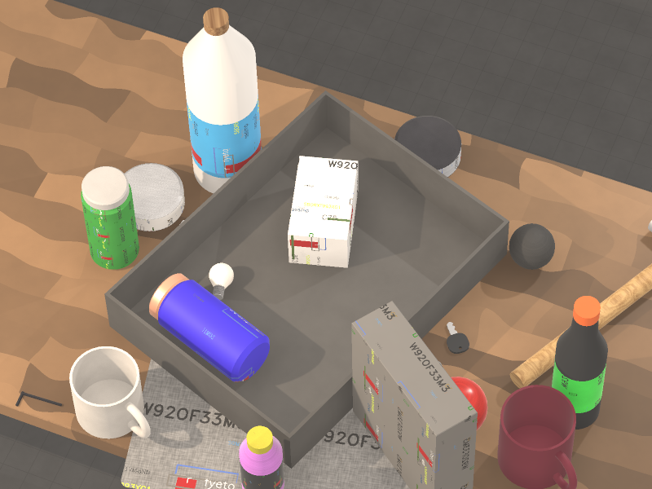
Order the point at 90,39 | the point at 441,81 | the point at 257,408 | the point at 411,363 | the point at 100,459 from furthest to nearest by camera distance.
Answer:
the point at 441,81 → the point at 100,459 → the point at 90,39 → the point at 257,408 → the point at 411,363

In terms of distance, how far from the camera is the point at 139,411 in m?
3.18

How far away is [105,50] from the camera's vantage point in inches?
139.73

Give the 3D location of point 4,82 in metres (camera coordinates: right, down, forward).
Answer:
(-0.418, -0.210, 3.523)

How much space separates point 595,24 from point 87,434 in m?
1.46

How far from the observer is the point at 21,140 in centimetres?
347.3

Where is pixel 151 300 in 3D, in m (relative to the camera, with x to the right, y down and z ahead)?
(-0.210, 0.067, 3.273)

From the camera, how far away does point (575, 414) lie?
10.284 ft

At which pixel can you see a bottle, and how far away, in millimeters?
[582, 362], 3108 millimeters

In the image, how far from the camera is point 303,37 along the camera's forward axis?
14.315ft

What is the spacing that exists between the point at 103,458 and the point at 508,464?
3.128 ft

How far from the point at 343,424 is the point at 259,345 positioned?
0.14 m

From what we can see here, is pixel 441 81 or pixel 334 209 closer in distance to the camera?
pixel 334 209

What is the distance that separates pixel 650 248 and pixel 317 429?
49.6 centimetres

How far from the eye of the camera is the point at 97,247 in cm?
332.4

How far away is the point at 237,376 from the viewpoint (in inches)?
127.28

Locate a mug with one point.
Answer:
(108, 394)

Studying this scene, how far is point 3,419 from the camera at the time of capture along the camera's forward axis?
3.99m

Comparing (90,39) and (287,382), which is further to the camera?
(90,39)
